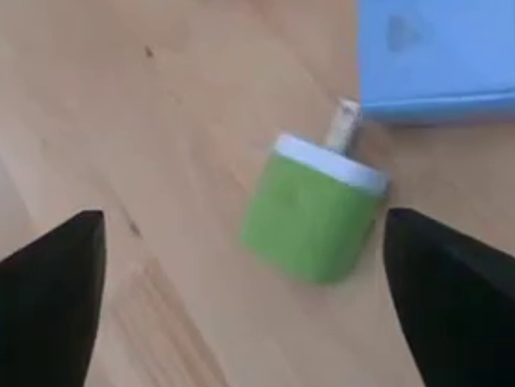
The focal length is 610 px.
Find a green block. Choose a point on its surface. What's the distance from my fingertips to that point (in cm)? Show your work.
Where the fingertips would meet: at (252, 237), depth ≈ 10.9 cm
Green block: at (315, 205), depth ≈ 17.8 cm
Ahead = object depth − fingertip depth = 17.8 − 10.9 = 6.9 cm
Right of the fingertips ≈ 2.5 cm
Down from the fingertips ≈ 0.2 cm
Straight-line distance = √(ahead² + right² + down²) = √(6.9² + 2.5² + 0.2²) = 7.3 cm
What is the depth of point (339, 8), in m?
0.219
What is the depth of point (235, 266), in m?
0.225
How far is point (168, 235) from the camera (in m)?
0.244
